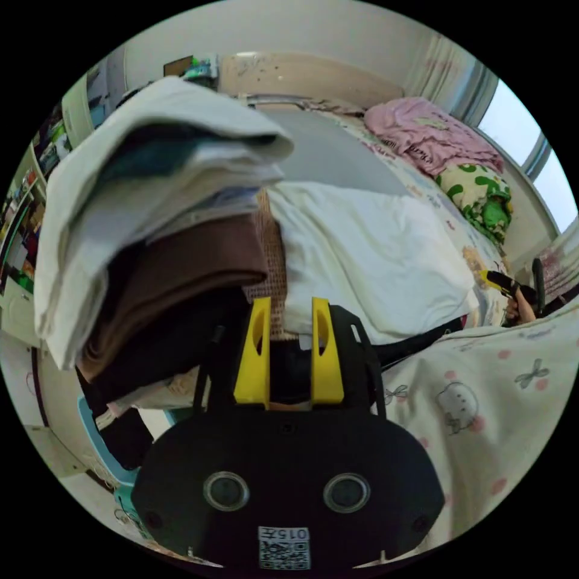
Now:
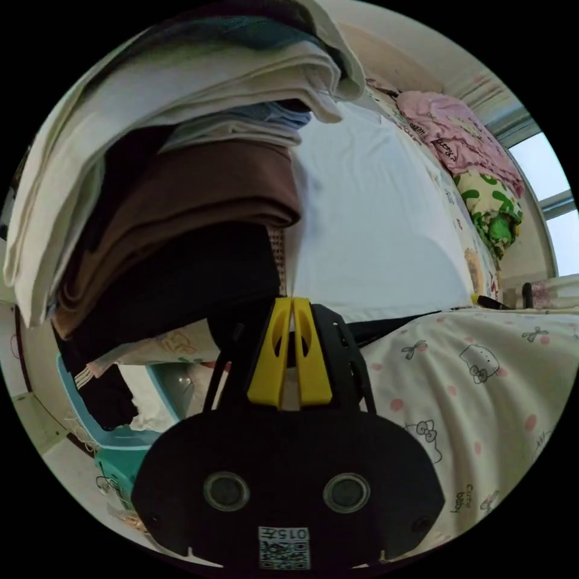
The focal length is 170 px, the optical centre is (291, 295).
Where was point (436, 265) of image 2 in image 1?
[434, 279]
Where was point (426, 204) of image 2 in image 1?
[409, 219]
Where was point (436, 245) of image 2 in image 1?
[429, 258]
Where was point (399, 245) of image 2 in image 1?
[385, 272]
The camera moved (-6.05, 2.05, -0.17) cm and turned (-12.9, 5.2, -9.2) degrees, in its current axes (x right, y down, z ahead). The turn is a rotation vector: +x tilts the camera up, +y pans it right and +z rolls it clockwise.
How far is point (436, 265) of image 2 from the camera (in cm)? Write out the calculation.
Match in image 1: (434, 279)
Lens distortion: too large to triangulate
Depth by eye ≈ 35.2 cm
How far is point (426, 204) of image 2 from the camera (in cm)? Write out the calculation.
Match in image 1: (409, 219)
Lens distortion: too large to triangulate
Depth by eye ≈ 36.7 cm
